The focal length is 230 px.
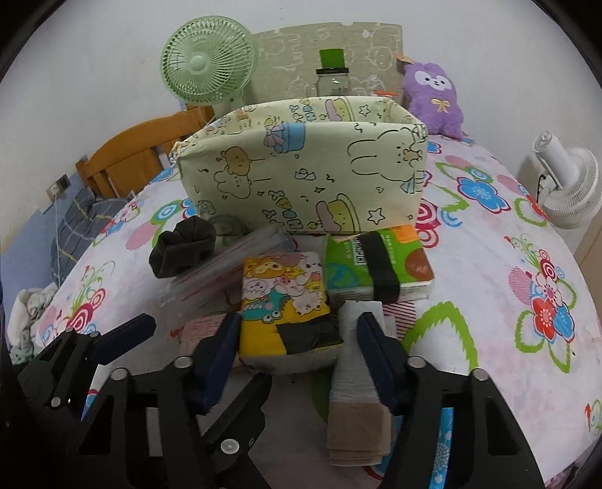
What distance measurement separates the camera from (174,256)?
0.147 m

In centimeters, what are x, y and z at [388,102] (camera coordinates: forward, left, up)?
(20.0, -9.9, 17.2)

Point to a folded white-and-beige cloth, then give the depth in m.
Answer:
[358, 391], 0.096 m

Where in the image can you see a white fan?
[564, 188]

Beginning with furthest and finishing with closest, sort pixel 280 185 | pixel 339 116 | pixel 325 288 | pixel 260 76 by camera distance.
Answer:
1. pixel 260 76
2. pixel 339 116
3. pixel 280 185
4. pixel 325 288

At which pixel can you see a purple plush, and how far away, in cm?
(433, 98), 34.3 cm

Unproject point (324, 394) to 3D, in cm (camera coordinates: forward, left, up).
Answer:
(11.1, -1.4, -7.5)

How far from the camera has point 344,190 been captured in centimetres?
16.0

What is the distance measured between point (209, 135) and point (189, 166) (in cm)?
6.2

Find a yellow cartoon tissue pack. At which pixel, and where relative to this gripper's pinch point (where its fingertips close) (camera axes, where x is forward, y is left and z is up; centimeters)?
[285, 297], offset (-0.6, 0.8, 1.5)

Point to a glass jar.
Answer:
[333, 81]

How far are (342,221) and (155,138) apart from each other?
31.76 inches

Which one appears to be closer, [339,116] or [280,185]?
[280,185]

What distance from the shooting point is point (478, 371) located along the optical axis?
0.058 m

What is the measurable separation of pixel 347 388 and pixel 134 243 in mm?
294

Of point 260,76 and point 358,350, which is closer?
point 358,350

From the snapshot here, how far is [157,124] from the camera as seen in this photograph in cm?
58.7

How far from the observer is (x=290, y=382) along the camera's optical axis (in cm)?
11.8

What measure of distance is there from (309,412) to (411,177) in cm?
16.1

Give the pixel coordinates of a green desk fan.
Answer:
[206,64]

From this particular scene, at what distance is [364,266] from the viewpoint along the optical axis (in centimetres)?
13.9

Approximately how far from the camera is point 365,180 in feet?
0.492

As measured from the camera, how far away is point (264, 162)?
0.152 metres
